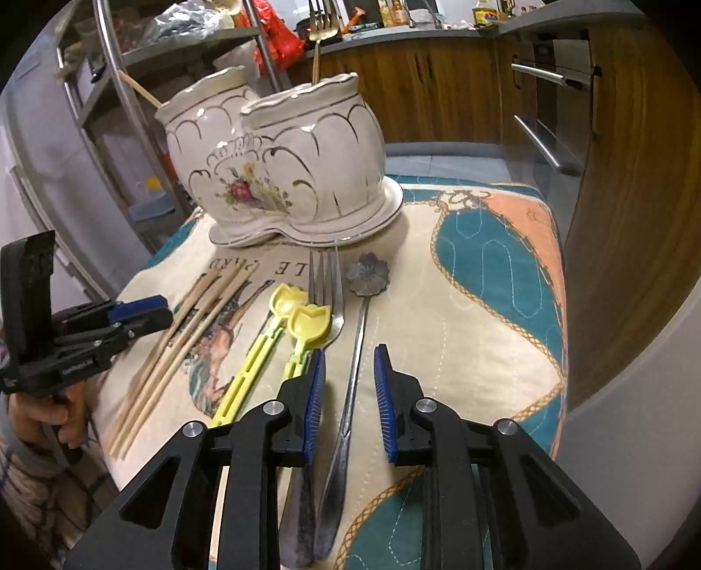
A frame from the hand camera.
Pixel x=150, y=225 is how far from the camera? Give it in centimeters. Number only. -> 59.3
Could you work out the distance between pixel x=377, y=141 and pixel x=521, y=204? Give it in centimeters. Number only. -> 13.4
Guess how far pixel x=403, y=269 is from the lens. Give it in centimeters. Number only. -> 17.3
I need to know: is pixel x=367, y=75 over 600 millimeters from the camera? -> yes
